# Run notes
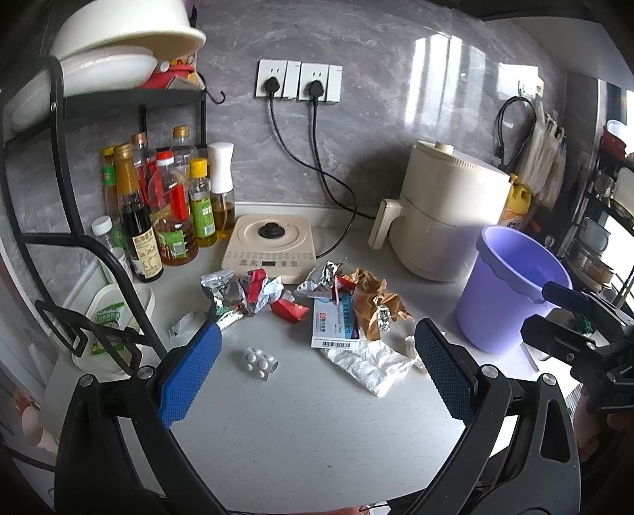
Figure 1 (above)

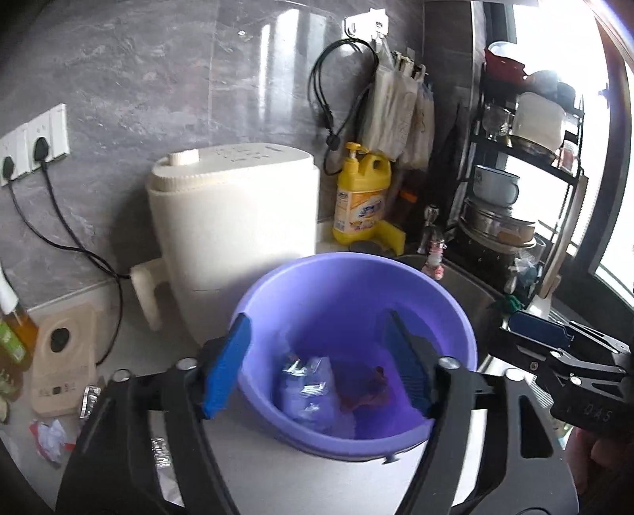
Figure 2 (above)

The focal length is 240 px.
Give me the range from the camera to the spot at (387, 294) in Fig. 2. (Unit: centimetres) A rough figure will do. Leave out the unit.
26

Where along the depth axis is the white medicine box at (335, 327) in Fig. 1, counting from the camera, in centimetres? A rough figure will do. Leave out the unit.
32

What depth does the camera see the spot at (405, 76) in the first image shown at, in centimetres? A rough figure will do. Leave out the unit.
42

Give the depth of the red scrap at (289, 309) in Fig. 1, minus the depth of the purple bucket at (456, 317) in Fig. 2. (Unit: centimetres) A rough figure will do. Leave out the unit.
16

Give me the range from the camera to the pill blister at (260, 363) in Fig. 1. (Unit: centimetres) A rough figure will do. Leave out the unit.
27

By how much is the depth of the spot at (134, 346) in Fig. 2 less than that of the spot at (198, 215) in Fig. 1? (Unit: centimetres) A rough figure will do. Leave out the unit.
15

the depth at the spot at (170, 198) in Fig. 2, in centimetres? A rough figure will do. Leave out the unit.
18

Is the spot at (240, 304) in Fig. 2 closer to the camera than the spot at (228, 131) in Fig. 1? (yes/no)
yes

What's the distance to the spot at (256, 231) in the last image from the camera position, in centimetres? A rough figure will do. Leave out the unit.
24

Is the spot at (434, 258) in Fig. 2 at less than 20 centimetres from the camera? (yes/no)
no

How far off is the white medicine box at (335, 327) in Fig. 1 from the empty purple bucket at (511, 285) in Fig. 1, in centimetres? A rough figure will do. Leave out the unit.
25

